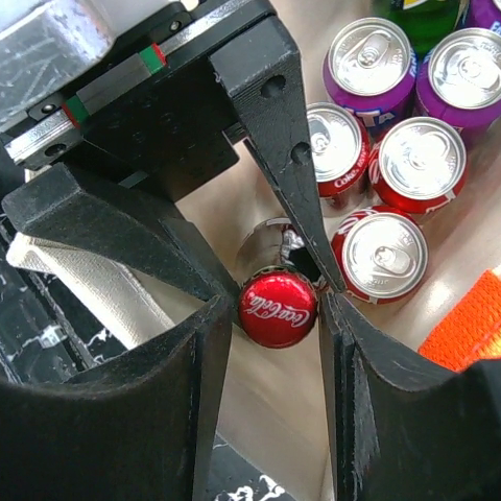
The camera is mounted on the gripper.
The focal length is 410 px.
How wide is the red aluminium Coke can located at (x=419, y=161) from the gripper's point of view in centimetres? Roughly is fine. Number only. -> 6
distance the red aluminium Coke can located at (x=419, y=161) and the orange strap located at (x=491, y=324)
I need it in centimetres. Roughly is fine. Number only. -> 16
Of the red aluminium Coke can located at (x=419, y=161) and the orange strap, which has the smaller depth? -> orange strap
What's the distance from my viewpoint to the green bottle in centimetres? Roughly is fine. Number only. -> 29
